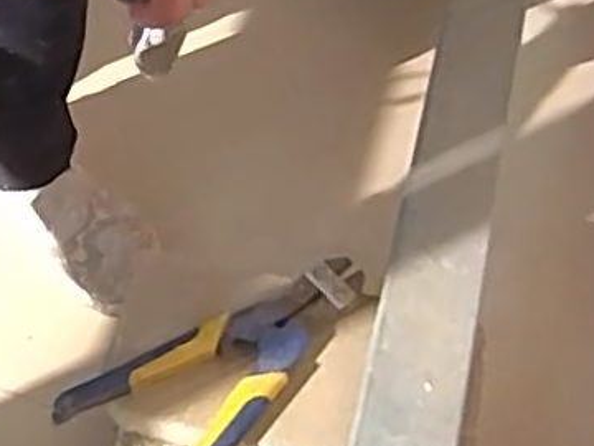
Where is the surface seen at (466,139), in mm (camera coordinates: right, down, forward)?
(108, -55, 662)

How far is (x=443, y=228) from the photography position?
0.636m

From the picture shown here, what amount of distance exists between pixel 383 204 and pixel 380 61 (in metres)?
0.182

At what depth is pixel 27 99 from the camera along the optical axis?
0.752 meters

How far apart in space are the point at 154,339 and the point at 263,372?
2.76 inches

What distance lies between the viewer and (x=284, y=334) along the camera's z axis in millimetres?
631

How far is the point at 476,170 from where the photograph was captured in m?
0.656

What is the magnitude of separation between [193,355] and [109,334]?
0.727ft

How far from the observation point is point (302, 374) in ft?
2.056

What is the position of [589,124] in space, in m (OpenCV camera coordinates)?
(0.283, -0.098, 1.011)

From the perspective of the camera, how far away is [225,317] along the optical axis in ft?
2.092

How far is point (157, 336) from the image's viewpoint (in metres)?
0.627

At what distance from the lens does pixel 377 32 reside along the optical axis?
3.484 ft

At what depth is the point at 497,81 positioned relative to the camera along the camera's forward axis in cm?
69.1

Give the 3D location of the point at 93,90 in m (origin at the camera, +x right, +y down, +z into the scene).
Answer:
(-0.201, -0.130, 0.963)
